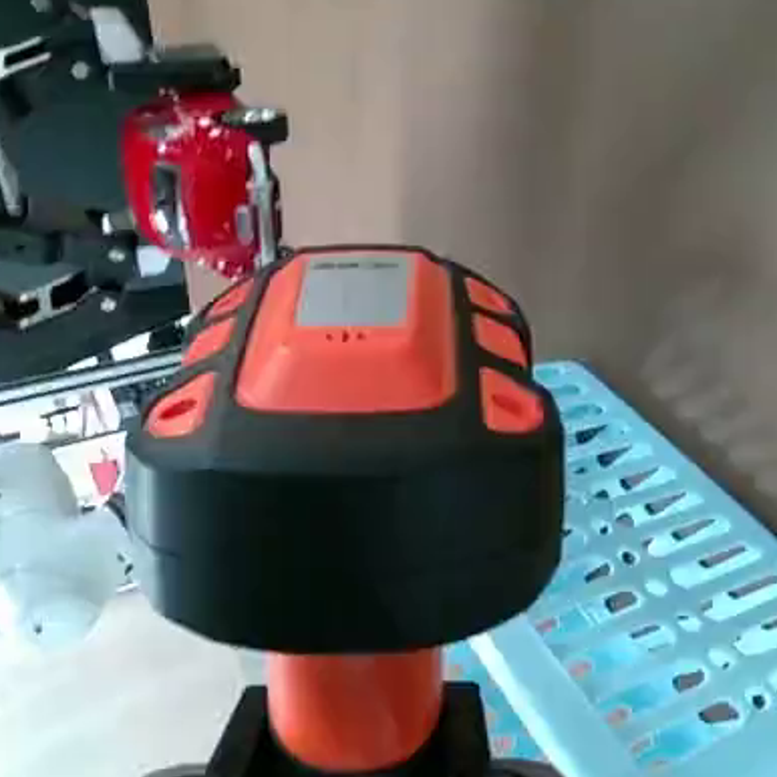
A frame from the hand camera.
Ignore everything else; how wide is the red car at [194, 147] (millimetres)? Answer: The true width of the red car at [194, 147] is 60 mm.
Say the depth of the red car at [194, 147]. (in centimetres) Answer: From where the picture was taken, the red car at [194, 147] is about 28.6 cm away.
